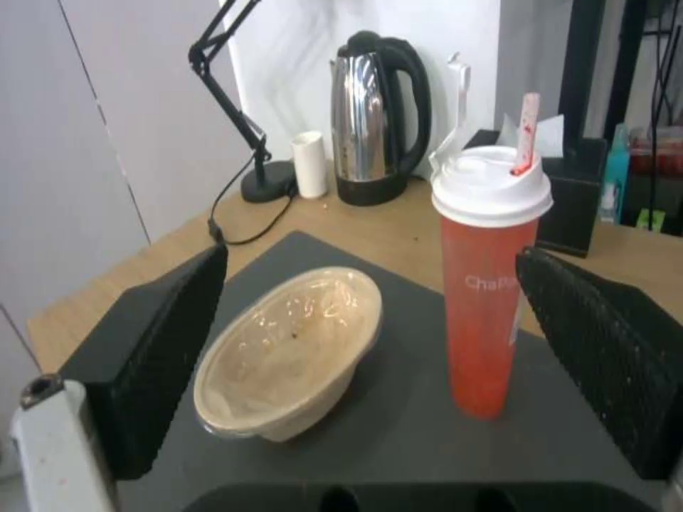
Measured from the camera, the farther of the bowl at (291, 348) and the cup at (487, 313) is the bowl.
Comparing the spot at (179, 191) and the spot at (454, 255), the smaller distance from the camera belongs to the spot at (454, 255).
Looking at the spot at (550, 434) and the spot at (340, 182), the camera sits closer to the spot at (550, 434).
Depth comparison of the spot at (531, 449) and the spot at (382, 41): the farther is the spot at (382, 41).
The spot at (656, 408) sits 7.0 cm from the camera.
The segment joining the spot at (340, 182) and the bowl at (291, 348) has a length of 37.1 cm.
